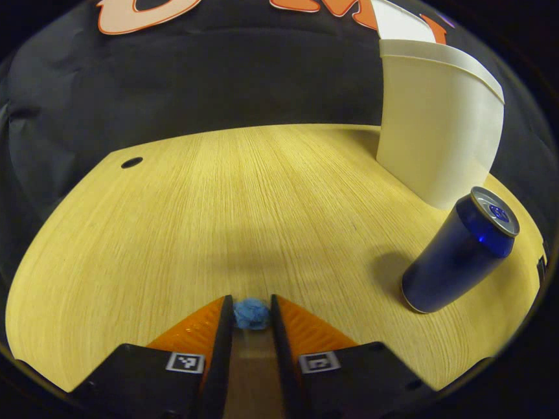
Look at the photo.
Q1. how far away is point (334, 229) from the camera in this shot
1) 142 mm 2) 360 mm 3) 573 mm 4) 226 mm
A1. 4

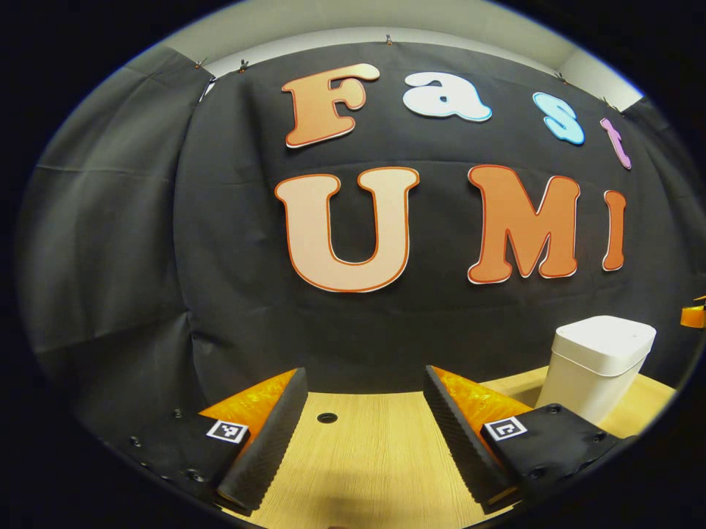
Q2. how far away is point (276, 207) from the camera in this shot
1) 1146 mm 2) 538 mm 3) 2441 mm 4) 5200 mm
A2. 2

